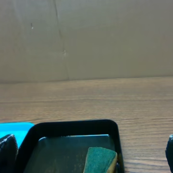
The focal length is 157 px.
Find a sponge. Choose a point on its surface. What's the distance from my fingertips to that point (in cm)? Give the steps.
Where the fingertips would meet: pixel (90, 143), depth: about 9.5 cm
Sponge: pixel (99, 161), depth: about 25.7 cm
Forward = object depth - fingertip depth = 25.7 - 9.5 = 16.2 cm
Right of the fingertips: about 1.5 cm
Down from the fingertips: about 9.0 cm
Distance = sqrt(forward^2 + right^2 + down^2) = sqrt(16.2^2 + 1.5^2 + 9.0^2) = 18.6 cm
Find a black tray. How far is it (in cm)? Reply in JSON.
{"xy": [73, 126], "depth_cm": 34.2}
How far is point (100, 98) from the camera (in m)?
0.50
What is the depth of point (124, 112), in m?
0.42
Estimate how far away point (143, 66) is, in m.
0.60
